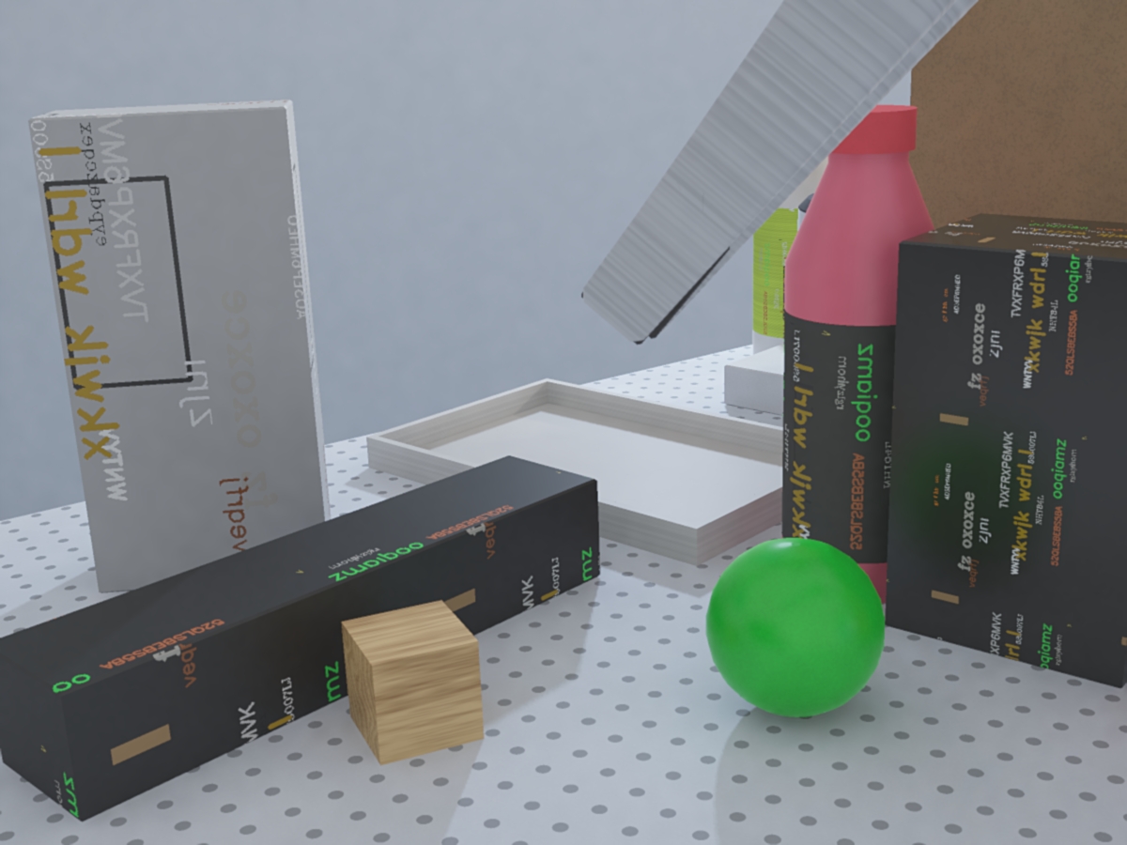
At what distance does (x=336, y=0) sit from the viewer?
8.835 feet

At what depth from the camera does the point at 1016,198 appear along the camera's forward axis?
1.631ft

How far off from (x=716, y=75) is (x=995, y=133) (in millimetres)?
2359

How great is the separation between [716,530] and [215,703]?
0.666 ft

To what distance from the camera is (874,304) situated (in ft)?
1.42

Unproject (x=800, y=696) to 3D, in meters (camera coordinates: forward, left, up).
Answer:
(0.372, -0.065, -0.075)

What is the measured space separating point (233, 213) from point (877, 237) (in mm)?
215

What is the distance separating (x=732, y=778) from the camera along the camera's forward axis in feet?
1.19

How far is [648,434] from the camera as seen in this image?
0.64 m

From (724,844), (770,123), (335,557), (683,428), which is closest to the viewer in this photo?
(770,123)

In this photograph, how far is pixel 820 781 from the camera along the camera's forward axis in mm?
360

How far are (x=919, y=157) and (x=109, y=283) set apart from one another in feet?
1.00

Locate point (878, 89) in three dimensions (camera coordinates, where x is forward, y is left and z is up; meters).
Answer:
(0.257, -0.060, 0.063)

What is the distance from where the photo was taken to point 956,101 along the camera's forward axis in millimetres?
509

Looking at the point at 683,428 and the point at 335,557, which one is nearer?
the point at 335,557

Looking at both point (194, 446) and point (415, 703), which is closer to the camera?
point (415, 703)

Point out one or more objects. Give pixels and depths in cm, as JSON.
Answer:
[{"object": "box", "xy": [183, 330], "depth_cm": 47.2}]

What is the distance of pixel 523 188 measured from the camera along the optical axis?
2.82m
